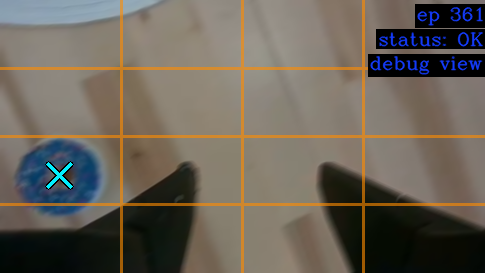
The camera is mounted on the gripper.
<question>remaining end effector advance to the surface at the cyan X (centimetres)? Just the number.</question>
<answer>3.6</answer>
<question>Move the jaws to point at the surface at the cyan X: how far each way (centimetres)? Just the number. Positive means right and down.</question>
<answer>(-11.1, +2.4)</answer>
